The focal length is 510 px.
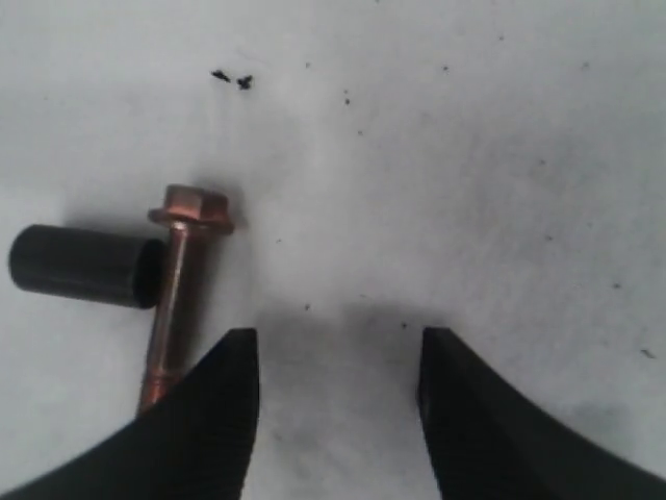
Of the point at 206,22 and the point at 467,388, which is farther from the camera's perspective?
the point at 206,22

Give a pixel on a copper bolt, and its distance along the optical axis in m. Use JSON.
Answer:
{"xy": [175, 297], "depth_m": 0.120}

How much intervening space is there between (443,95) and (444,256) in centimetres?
3.8

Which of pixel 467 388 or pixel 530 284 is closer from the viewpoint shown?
pixel 467 388

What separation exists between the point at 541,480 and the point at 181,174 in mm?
103

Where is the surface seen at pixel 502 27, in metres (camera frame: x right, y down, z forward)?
(0.039, -0.046, 0.120)

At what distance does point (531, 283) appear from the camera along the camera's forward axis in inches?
4.64

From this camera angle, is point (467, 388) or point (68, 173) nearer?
point (467, 388)

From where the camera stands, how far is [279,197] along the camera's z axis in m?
0.127

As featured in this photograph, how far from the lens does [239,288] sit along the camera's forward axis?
128 mm

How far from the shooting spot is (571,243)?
11.7cm

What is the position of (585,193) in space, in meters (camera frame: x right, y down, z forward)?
(0.057, -0.008, 0.117)

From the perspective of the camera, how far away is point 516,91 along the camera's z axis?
119mm

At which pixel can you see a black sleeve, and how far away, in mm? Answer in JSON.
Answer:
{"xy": [79, 267], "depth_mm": 120}

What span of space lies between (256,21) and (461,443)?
0.105 m

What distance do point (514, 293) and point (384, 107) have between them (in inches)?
2.09

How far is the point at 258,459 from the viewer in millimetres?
127

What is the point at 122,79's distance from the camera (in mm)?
133

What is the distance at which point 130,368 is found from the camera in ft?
0.432
